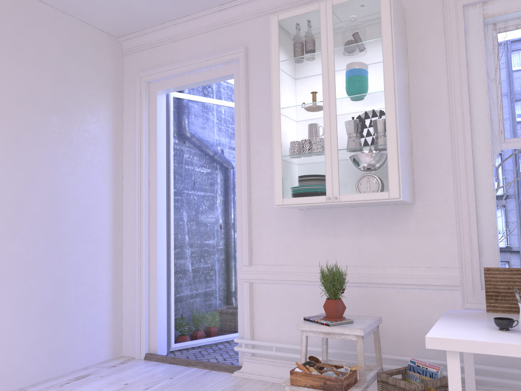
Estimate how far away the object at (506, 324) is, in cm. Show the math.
Edges: (493, 321), (518, 322)
True span ≈ 10.8 cm
Apparent span = sqrt((518 - 493)^2 + (322 - 321)^2) = 25 px
Focal length ≈ 450 px
Distance = focal length * true span / apparent span = 450 * 10.8 / 25 = 194.4 cm
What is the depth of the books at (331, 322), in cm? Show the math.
Edges: (304, 320), (353, 322)
True span ≈ 29.1 cm
Apparent span = sqrt((353 - 304)^2 + (322 - 320)^2) = 49 px
Distance = focal length * true span / apparent span = 450 * 29.1 / 49 = 267.2 cm
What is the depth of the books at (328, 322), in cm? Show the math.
Edges: (306, 316), (351, 323)
True span ≈ 27.1 cm
Apparent span = sqrt((351 - 306)^2 + (323 - 316)^2) = 46 px
Distance = focal length * true span / apparent span = 450 * 27.1 / 46 = 265.1 cm
